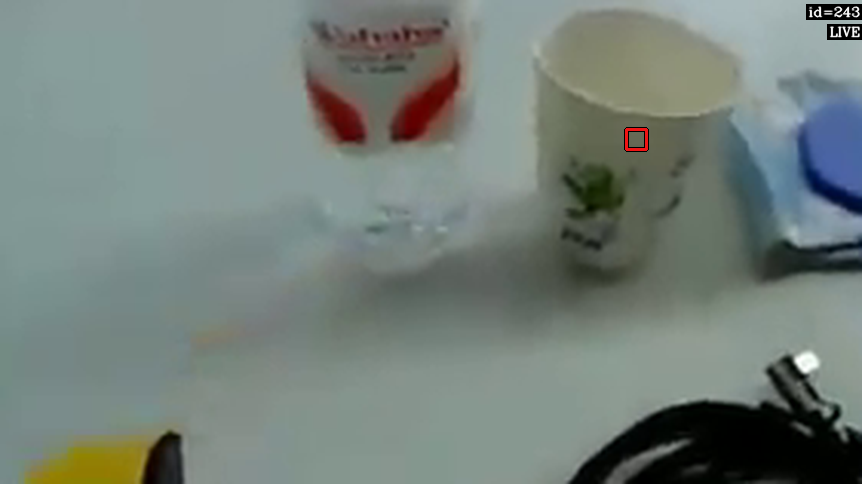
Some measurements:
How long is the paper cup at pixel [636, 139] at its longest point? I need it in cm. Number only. 8.9
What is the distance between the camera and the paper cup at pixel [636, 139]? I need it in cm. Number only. 19.6
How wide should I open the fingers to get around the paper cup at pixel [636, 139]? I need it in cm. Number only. 5.7
